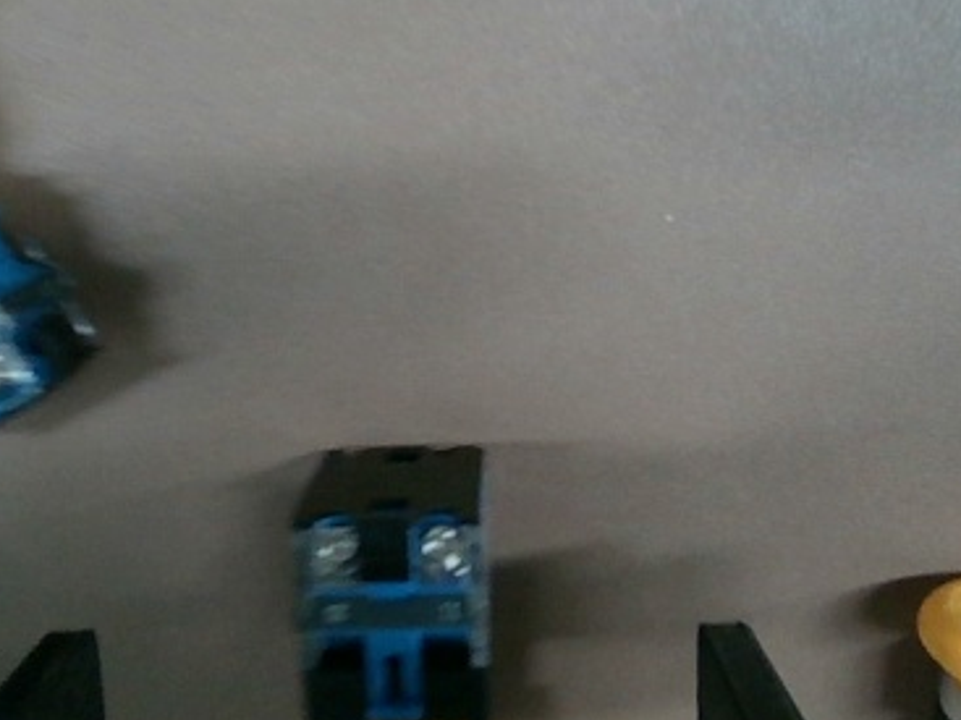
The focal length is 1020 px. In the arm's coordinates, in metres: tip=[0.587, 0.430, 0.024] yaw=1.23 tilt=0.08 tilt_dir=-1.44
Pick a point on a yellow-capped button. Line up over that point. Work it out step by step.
Yellow-capped button: pixel (396, 627)
Where the gripper would land: (400, 645)
Error right in the image ≈ 0.000 m
Error up in the image ≈ 0.008 m
Image right, in the arm's axes = (cos(yaw), sin(yaw)) = (cos(1.23), sin(1.23)) = (0.334, 0.942)
Image up, in the arm's axes = (-sin(yaw), cos(yaw)) = (-0.942, 0.334)
Move = error right × image right + error up × image up = 0.000 × (0.334, 0.942) + 0.008 × (-0.942, 0.334) = (-0.008, 0.003) m
New position = tip + move = (0.587, 0.430) + (-0.008, 0.003) = (0.579, 0.433) m
Distance to move = √((-0.008)² + 0.003²) = 0.009 m
Lined up already (within 0.02 m)? 0.009 < 0.02, so yes
